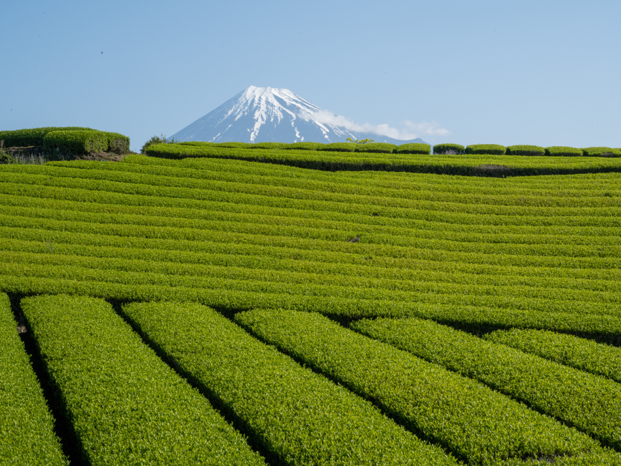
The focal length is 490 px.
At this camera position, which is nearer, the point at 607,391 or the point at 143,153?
the point at 607,391

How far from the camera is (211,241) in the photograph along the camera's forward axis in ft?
64.3

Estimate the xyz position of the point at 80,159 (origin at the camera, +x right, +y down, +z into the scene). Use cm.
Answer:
(-1443, -461, 3028)

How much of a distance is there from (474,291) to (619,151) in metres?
26.9

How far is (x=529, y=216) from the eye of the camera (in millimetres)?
23861

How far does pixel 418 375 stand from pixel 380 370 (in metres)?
0.83

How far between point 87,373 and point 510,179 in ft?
85.9

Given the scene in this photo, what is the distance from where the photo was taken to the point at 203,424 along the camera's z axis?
356 inches

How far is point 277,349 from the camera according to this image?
40.6 feet

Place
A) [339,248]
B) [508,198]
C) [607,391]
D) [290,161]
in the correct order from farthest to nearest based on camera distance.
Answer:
[290,161] → [508,198] → [339,248] → [607,391]

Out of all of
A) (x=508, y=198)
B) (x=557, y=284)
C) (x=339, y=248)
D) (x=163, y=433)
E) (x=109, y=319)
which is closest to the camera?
(x=163, y=433)

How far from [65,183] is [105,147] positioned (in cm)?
886

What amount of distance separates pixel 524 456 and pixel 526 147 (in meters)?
33.3

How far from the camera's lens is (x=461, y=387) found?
1040cm

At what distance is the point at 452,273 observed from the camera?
58.7ft

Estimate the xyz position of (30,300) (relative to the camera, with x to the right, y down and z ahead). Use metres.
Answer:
(-8.28, 2.00, 14.26)

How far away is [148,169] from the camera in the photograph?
2753 centimetres

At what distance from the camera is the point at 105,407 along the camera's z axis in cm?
934

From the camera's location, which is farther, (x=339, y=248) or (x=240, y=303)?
(x=339, y=248)

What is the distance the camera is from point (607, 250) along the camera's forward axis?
20162mm

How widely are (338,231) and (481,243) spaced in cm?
602

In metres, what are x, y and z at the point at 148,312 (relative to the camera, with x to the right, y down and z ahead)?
(-4.63, 2.26, 13.89)

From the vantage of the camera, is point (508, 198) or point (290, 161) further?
point (290, 161)
